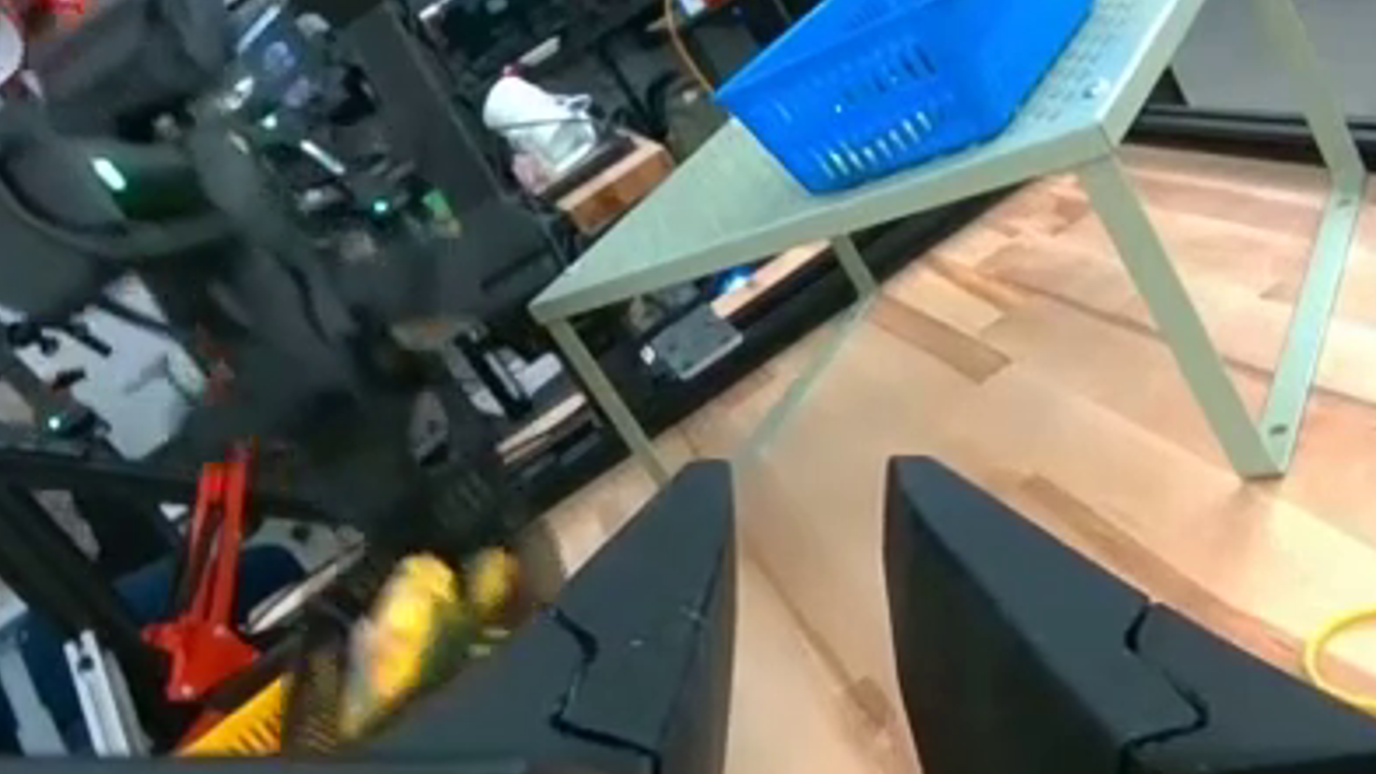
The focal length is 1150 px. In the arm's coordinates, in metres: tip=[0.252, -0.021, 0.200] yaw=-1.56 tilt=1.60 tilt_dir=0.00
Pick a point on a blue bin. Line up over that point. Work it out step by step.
Blue bin: at (894, 78)
Going straight down, the gripper lands: below the picture
Gap right in the picture ≈ 0.041 m
Gap up in the picture ≈ 0.320 m
Picture right, in the arm's axes = (cos(yaw), sin(yaw)) = (cos(-1.56), sin(-1.56)) = (0.011, -1.000)
Picture up, in the arm's axes = (-sin(yaw), cos(yaw)) = (1.000, 0.011)
Move = gap right × picture right + gap up × picture up = 0.041 × (0.011, -1.000) + 0.320 × (1.000, 0.011) = (0.320, -0.037) m
Target = tip + move = (0.252, -0.021) + (0.320, -0.037) = (0.572, -0.058) m
Distance to move = √(0.320² + (-0.037)²) = 0.322 m
Lined up already (within 0.02 m)? 0.322 ≥ 0.02, so no
